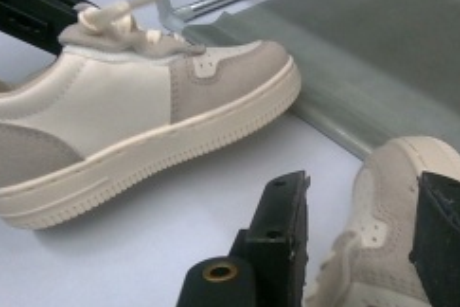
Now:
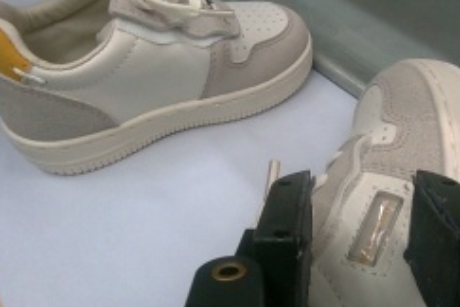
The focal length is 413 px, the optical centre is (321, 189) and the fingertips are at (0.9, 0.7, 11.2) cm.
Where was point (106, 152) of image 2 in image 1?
[77, 194]
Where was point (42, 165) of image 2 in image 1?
[13, 219]
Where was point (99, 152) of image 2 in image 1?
[68, 194]
